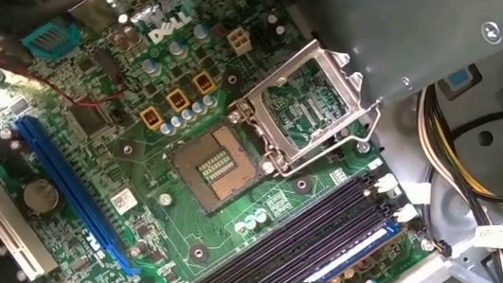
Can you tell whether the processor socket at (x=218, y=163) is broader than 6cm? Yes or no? no
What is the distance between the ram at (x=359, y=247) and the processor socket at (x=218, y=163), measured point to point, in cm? 9cm
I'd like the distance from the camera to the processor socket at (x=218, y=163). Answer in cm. 22cm
